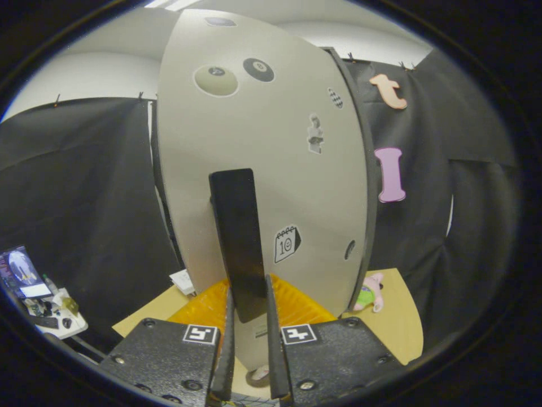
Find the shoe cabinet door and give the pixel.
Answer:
(266, 147)

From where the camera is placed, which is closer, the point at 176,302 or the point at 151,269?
the point at 176,302

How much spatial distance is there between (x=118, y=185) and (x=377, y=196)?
1378 millimetres

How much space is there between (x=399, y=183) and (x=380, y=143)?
22.2 centimetres

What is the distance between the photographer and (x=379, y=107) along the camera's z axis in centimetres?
62.9

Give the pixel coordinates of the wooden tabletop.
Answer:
(398, 322)

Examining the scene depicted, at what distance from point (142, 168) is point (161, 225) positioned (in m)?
0.446

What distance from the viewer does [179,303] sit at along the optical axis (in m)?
0.625

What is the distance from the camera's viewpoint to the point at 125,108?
71.3 cm

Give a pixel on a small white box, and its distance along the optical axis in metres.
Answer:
(182,280), 0.656 metres

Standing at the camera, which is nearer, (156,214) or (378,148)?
(378,148)

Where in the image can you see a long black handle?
[235, 225]

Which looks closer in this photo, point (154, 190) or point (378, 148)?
point (378, 148)

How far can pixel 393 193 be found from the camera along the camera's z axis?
0.701m

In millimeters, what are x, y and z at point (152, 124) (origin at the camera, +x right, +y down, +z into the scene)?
(-790, -637, 930)

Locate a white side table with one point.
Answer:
(65, 322)

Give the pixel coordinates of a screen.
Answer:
(18, 271)

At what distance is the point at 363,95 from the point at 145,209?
4.682 feet

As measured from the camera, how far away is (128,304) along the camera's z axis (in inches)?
28.76

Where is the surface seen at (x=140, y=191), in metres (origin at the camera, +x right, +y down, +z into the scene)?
(-0.788, -0.085, 0.902)

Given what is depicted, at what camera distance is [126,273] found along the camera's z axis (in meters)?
0.780

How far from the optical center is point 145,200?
93.3 centimetres

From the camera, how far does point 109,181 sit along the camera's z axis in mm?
726
